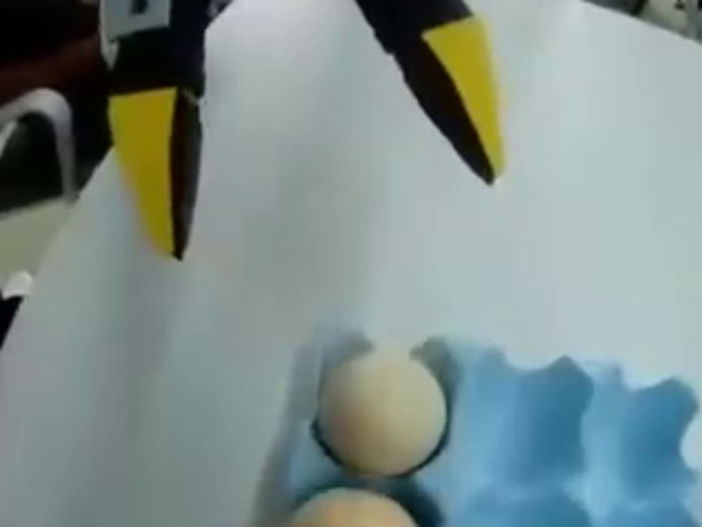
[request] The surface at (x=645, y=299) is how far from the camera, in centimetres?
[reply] around 19.7 centimetres
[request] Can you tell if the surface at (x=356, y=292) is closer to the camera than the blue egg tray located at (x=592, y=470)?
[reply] no
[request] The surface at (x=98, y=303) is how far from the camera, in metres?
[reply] around 0.207 metres
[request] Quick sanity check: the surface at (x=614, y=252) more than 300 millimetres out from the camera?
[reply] no
